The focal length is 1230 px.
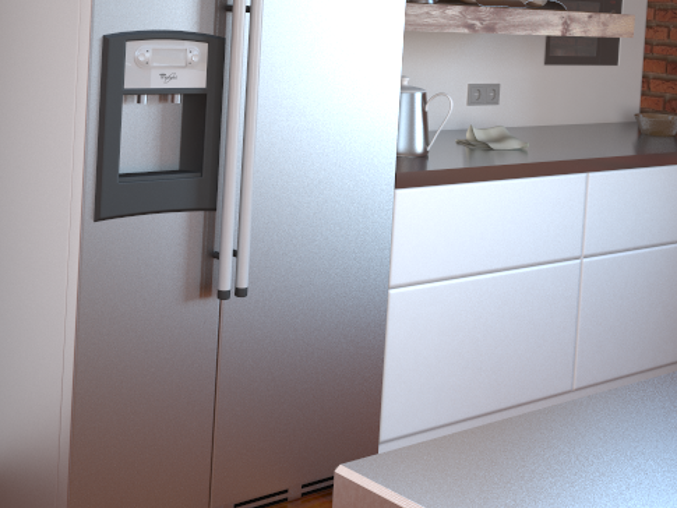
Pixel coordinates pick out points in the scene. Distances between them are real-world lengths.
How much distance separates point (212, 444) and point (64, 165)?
79 cm

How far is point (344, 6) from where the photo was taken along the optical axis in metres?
3.11

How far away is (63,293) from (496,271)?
136 centimetres

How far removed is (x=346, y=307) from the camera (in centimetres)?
333

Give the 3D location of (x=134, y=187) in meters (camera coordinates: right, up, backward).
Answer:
(-0.46, 0.15, -2.85)

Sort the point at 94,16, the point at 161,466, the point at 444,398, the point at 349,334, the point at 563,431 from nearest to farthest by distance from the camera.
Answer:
the point at 563,431 → the point at 94,16 → the point at 161,466 → the point at 349,334 → the point at 444,398

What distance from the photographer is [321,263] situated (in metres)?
3.24

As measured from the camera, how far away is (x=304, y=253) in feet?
10.5

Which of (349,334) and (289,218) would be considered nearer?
(289,218)

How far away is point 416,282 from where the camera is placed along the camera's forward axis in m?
3.48

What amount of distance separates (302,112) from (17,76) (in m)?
0.69

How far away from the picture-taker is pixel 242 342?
3138 mm

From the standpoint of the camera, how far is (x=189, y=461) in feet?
10.2

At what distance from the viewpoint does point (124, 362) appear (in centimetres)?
294

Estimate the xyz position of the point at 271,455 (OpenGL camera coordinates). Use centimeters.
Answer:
(-16, -50, -327)

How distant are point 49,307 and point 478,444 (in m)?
1.82

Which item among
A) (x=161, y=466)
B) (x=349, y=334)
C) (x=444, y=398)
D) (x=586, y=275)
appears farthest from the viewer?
(x=586, y=275)

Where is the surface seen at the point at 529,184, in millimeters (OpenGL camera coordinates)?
(577, 205, -3696)

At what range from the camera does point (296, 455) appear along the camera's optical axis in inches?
131

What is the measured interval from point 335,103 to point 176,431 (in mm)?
883

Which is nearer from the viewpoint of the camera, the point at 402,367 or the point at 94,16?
the point at 94,16

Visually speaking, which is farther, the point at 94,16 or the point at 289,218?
the point at 289,218

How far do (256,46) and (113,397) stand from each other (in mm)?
862
